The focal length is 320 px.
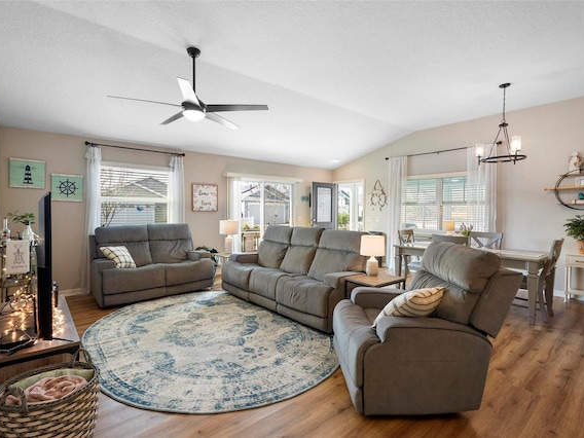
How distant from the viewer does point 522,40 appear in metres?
3.17

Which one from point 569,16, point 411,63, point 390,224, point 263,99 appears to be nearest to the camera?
point 569,16

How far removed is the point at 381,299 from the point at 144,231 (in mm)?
3851

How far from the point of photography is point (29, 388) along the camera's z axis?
1375mm

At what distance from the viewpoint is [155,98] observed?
4041mm

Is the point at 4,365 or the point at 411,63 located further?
the point at 411,63

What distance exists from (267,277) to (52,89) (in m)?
3.34

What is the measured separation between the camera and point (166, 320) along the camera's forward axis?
3.55m

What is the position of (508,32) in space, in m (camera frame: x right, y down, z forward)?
(2.04, -1.76, 3.04)

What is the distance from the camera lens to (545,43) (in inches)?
128

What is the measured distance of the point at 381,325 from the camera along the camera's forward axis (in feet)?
6.33

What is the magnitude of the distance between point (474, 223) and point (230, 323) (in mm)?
4583

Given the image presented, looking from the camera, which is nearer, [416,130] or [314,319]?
[314,319]

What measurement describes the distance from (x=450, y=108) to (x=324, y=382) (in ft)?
15.5

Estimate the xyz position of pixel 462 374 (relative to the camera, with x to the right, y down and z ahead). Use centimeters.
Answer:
(100, 91, 188)

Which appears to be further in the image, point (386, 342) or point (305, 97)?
point (305, 97)

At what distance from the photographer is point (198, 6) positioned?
8.47ft

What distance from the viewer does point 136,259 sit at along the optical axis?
4670 millimetres

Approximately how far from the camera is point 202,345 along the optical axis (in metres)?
2.89

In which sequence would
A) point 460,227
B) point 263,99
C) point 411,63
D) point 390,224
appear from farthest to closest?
point 390,224 → point 460,227 → point 263,99 → point 411,63

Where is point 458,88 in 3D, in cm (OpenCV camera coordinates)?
(226, -177, 436)

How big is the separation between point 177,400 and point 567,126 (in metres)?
6.03

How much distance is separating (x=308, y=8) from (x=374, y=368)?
2764 millimetres
